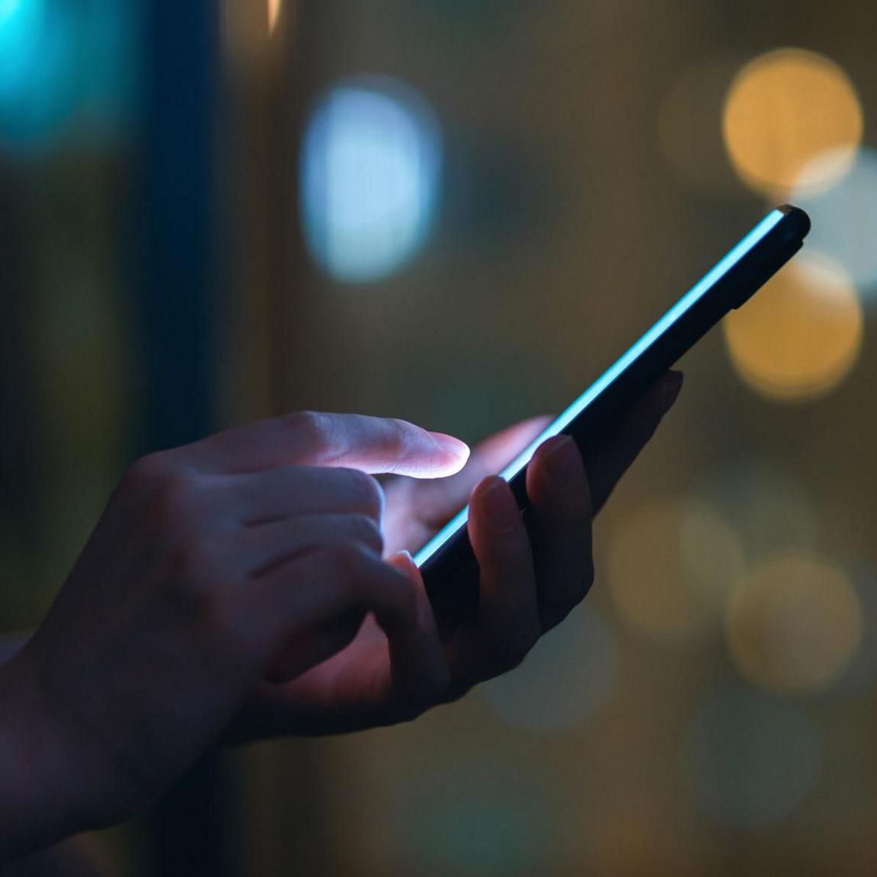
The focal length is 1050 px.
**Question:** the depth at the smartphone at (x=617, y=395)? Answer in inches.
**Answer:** 11.2 inches

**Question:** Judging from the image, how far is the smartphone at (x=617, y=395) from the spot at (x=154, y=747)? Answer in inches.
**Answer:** 5.8 inches

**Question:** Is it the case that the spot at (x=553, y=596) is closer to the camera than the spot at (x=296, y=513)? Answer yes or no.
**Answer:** no

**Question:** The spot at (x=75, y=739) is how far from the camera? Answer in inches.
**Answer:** 8.8 inches

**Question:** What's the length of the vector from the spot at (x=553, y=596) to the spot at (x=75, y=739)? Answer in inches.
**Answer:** 5.4 inches

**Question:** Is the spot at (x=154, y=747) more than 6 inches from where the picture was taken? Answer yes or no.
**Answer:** yes

